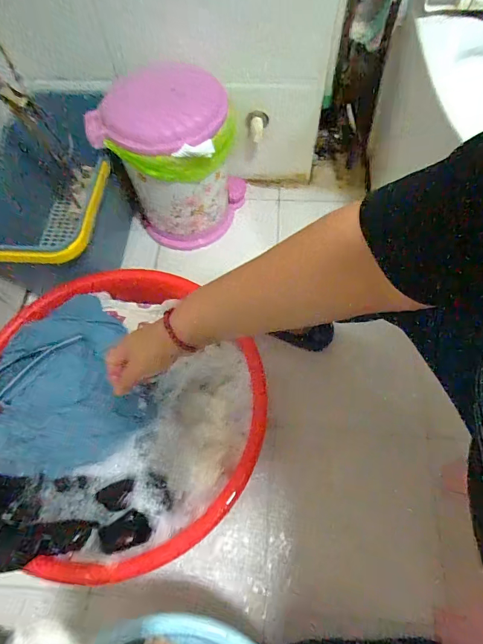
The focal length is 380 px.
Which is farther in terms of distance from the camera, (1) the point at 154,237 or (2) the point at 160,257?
(2) the point at 160,257

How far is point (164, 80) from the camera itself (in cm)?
69.0

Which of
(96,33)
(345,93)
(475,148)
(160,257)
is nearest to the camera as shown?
(475,148)

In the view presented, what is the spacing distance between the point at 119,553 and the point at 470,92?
101.4 cm

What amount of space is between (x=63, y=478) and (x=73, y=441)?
0.183 ft

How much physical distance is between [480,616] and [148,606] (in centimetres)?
53.0

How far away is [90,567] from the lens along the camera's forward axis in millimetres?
526

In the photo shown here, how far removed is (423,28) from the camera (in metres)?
0.65

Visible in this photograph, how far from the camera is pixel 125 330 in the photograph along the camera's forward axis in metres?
0.66

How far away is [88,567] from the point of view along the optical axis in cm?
52.7

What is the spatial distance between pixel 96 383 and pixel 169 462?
0.579 feet

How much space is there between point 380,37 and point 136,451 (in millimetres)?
905

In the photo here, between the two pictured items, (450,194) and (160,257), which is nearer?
(450,194)

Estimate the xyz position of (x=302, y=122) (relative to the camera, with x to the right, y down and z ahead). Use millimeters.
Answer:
(157, -511, 967)

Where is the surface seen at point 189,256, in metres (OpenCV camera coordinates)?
(-0.155, -0.197, 1.134)

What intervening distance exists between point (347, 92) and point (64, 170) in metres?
0.68

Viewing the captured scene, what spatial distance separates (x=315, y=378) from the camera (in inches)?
29.22

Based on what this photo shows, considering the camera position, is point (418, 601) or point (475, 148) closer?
point (475, 148)

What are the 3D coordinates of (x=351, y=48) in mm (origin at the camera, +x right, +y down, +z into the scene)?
(225, -563, 776)

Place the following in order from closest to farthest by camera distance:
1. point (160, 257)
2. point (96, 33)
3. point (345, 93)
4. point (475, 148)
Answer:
point (475, 148)
point (96, 33)
point (345, 93)
point (160, 257)

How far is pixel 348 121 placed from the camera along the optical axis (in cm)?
100.4

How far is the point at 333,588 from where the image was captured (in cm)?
64.9

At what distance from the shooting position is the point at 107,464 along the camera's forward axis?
58.9 centimetres
